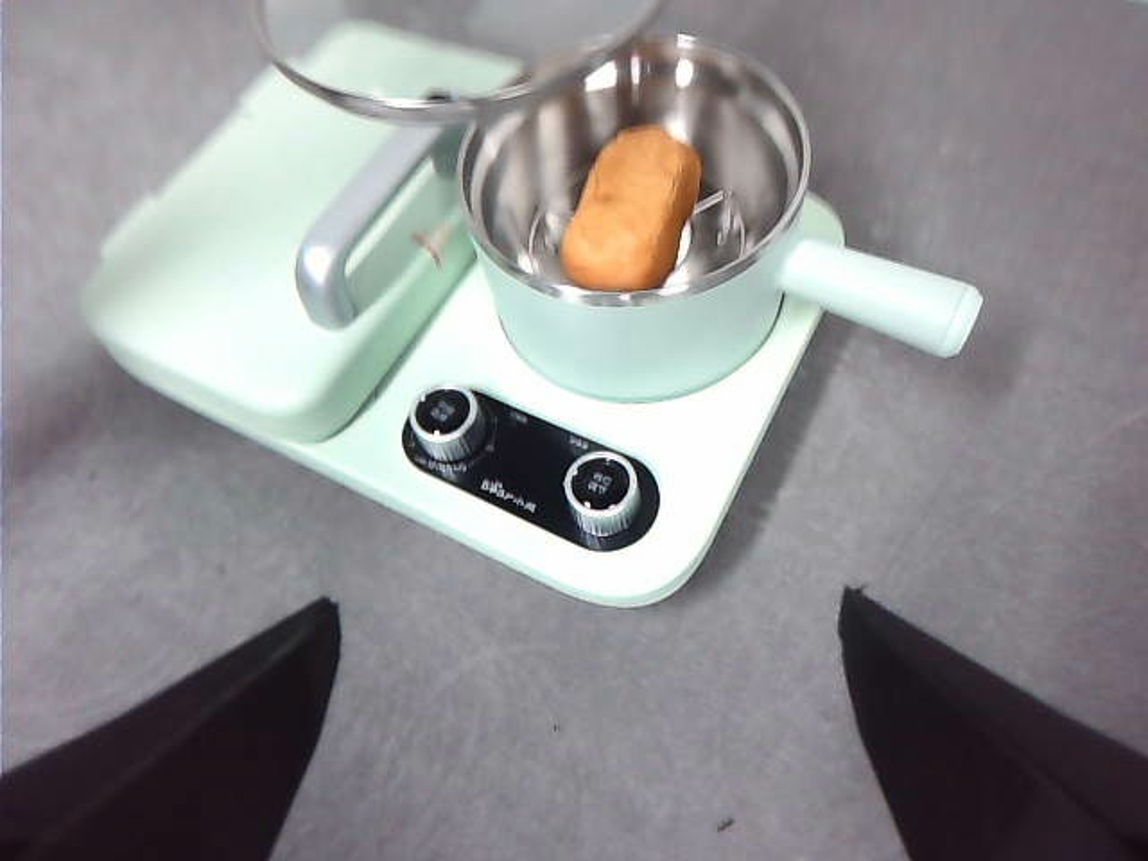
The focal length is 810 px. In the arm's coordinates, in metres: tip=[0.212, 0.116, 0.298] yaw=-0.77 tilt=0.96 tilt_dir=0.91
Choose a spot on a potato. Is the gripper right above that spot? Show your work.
Potato: at (634, 207)
Spot straight below the gripper: (681, 845)
Gap right in the image ~ 0.001 m
Gap up in the image ~ 0.233 m
Image right, in the arm's axes = (cos(yaw), sin(yaw)) = (cos(-0.77), sin(-0.77)) = (0.718, -0.696)
Image up, in the arm's axes = (-sin(yaw), cos(yaw)) = (0.696, 0.718)
Move = gap right * image right + gap up * image up = 0.001 * (0.718, -0.696) + 0.233 * (0.696, 0.718) = (0.163, 0.167) m
New position = tip + move = (0.212, 0.116) + (0.163, 0.167) = (0.375, 0.283) m
Distance to move = sqrt(0.163**2 + 0.167**2) = 0.233 m
Lined up (within 0.02 m)? 0.233 >= 0.02, so no
